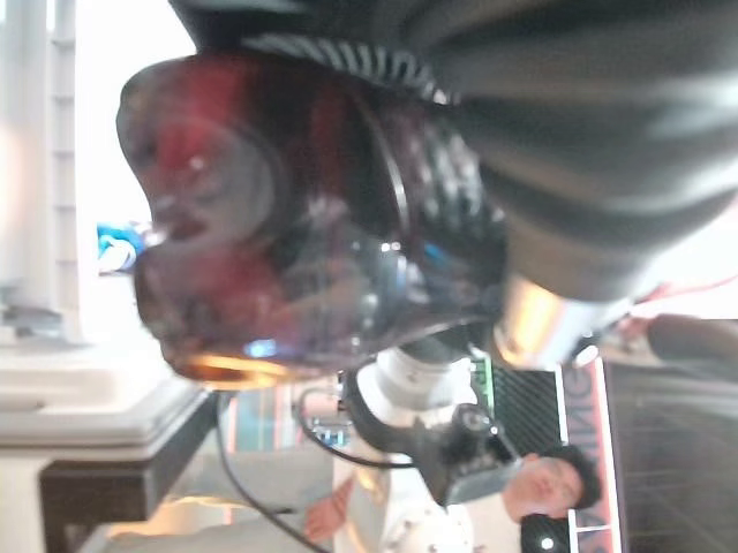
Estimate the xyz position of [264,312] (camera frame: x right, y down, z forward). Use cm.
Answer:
(-2.2, 0.3, 7.3)

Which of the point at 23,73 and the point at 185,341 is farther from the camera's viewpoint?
the point at 23,73

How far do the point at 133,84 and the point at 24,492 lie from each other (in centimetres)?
15.9

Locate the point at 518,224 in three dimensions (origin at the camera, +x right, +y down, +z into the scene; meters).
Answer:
(0.026, -0.013, 0.066)

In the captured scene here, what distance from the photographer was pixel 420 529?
184 millimetres

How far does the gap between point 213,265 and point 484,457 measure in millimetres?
124

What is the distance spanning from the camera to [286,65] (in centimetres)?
7.0

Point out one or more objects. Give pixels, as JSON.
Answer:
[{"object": "bottle", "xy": [242, 219]}]

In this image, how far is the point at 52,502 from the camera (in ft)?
0.448

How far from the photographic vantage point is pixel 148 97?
6.8cm

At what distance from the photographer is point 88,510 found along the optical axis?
13.9 cm

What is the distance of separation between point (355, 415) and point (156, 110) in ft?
0.454

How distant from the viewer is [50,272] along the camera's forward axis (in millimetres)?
219

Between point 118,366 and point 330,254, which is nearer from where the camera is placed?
point 330,254

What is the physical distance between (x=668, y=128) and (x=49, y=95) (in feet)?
0.983

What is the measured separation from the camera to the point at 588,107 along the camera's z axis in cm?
4.4

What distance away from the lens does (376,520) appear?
0.181 meters

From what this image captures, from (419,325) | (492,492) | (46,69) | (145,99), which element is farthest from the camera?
(46,69)
